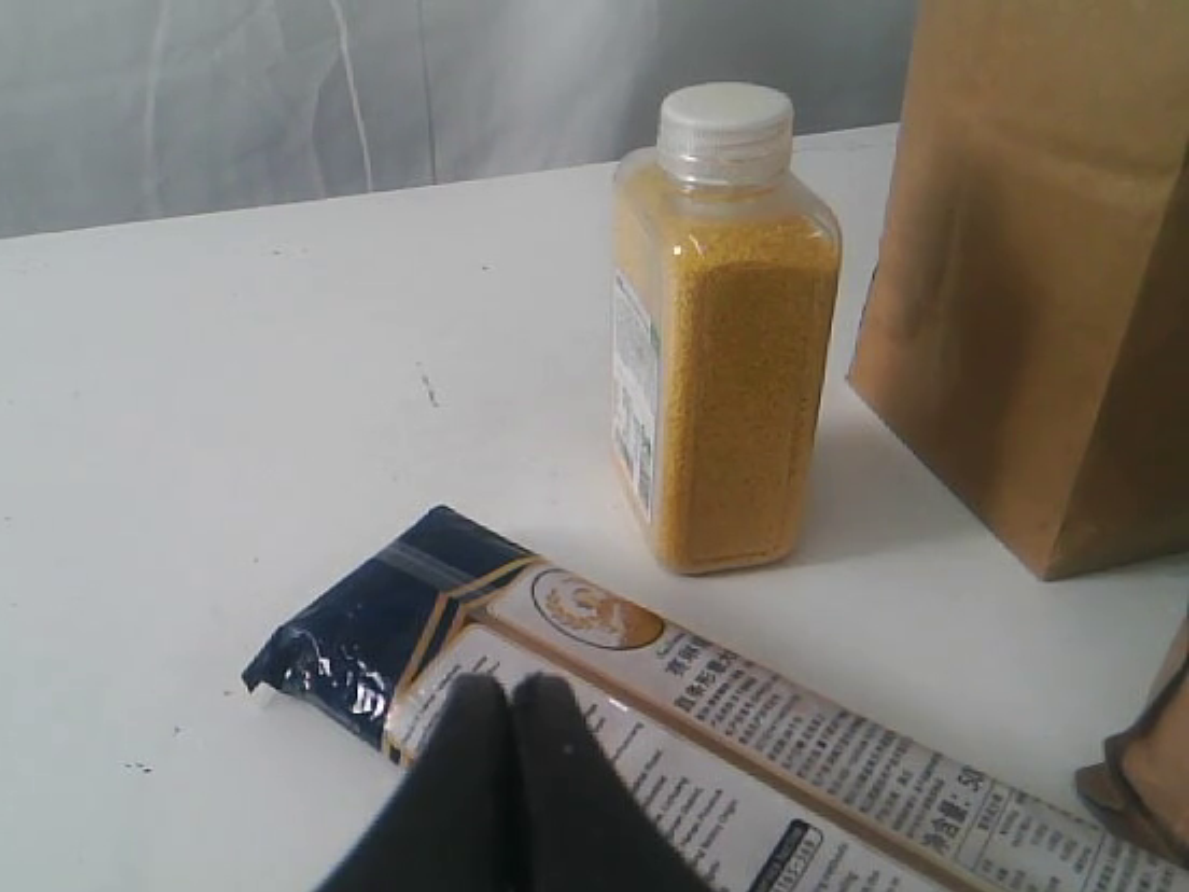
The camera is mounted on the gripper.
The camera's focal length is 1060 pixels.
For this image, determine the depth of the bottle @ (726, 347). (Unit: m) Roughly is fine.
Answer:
The bottle @ (726, 347) sits about 0.32m away.
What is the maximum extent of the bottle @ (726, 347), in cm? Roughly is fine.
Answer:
About 16cm, I think.
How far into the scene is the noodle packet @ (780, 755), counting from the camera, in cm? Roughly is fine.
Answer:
The noodle packet @ (780, 755) sits about 27cm away.
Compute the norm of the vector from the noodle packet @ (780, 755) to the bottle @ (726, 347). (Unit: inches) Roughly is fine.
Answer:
It's about 5in.
